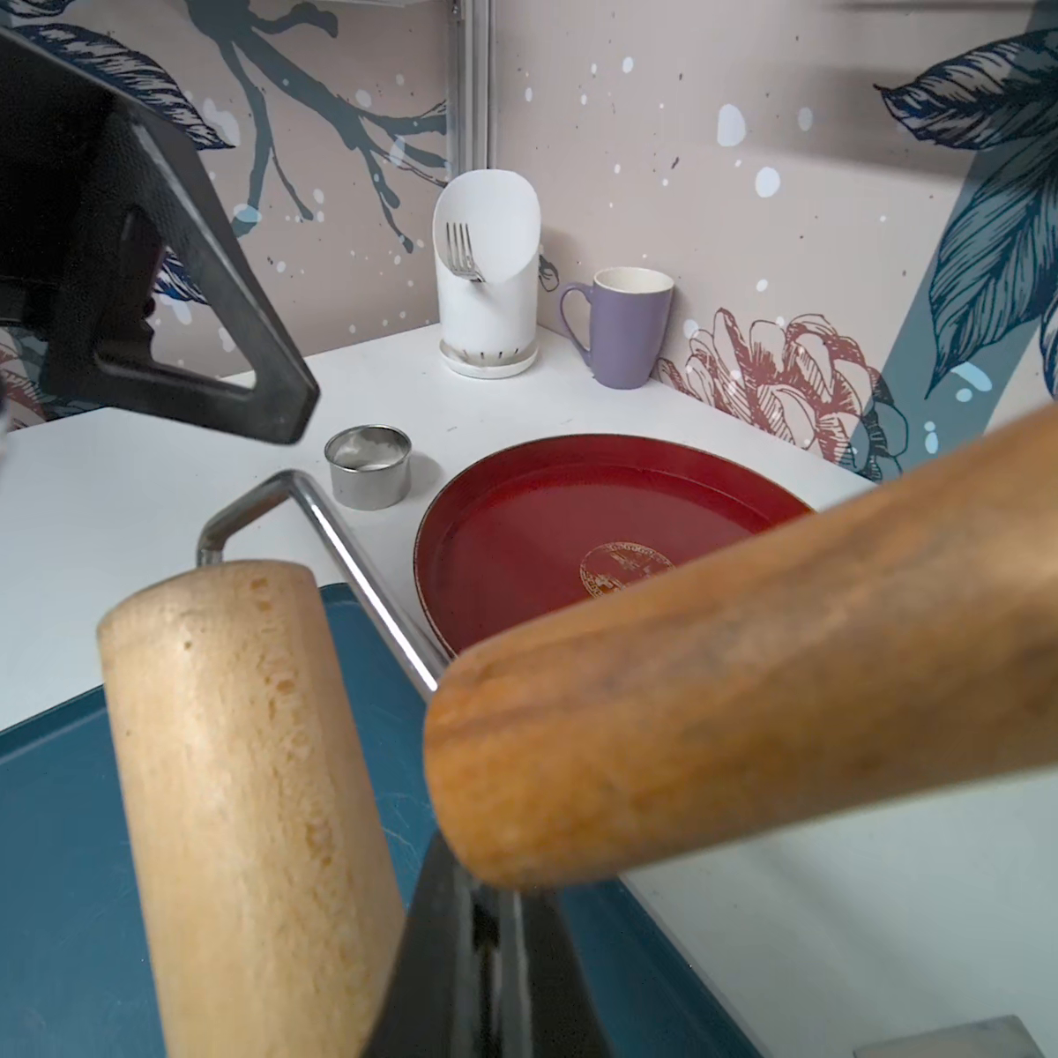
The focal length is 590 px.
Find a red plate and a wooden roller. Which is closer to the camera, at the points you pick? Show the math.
Red plate: pixel (571, 516), depth ≈ 47.7 cm
Wooden roller: pixel (271, 912), depth ≈ 8.8 cm
Comparison: 8.8 < 47.7
Answer: wooden roller
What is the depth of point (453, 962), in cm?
7.2
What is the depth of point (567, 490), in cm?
50.4
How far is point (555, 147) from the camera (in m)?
0.701
